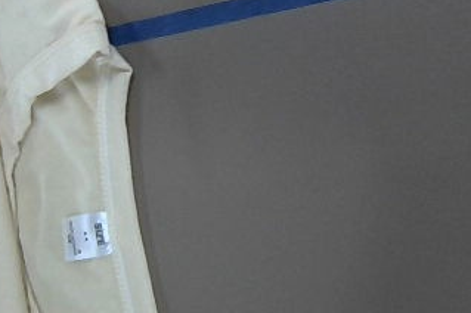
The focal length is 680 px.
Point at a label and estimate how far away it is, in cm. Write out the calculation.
Position in the image: (87, 235)
Endpoints: (84, 215), (89, 259)
Size in pixels = √((89 - 84)² + (259 - 215)²) = 44 px
Real size ≈ 2.0 cm
Distance from the camera = focal length × real size / size in pixels = 680 × 2.0 / 44 = 30.9 cm
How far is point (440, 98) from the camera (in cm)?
28.5
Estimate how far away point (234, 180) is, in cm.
30.5
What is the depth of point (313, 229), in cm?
29.5
